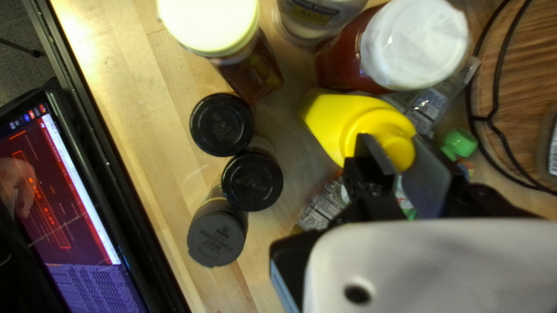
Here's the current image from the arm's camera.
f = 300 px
**Question:** gripper aperture needed for the grey-lidded spice jar @ (217, 231)?
**Answer:** Roughly 4.2 cm

**Question:** how far away is the yellow bottle from the camera in this shot
**Answer:** Roughly 18.5 cm

**Question:** Work out how far the grey-lidded spice jar @ (217, 231) is from the camera's viewpoint.
**Answer:** Roughly 21.7 cm

